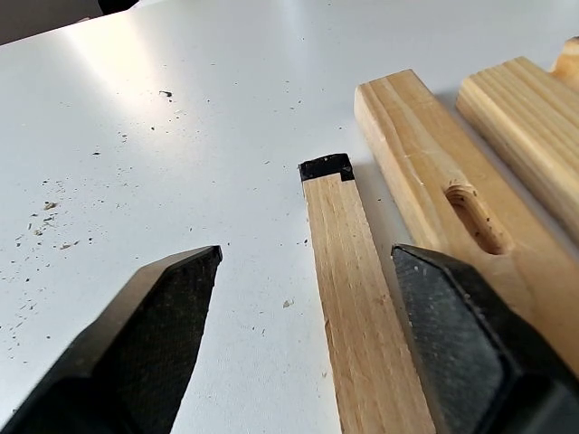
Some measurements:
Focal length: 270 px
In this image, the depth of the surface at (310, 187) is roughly 153 millimetres.
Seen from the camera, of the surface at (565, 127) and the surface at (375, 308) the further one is the surface at (565, 127).
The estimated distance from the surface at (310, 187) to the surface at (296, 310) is 68 millimetres.
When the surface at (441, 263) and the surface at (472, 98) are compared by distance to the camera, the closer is the surface at (441, 263).
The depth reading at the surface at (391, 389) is 94 millimetres.
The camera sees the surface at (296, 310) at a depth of 125 millimetres.
